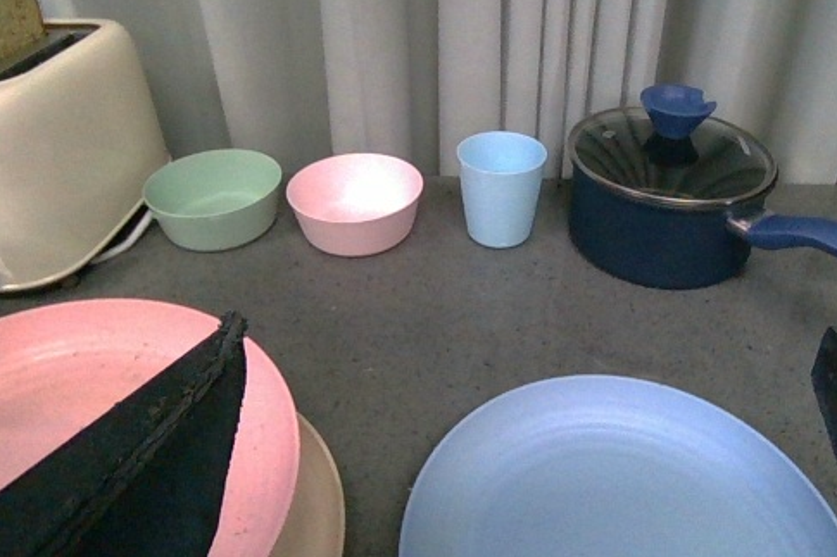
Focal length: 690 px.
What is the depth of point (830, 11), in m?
0.630
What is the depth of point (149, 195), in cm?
59.7
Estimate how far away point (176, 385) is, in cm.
8.2
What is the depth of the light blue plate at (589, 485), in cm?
36.9
